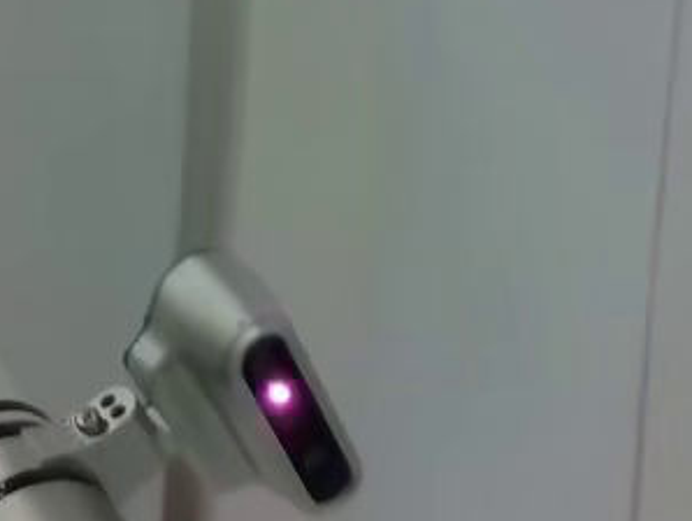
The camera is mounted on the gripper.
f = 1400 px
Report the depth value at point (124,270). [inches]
46.7 inches.
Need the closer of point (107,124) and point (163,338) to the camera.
Point (163,338).
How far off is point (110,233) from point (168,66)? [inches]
5.9 inches.
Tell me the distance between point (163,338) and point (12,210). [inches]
31.0 inches.
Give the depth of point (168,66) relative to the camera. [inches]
45.7 inches.
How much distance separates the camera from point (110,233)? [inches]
46.6 inches.
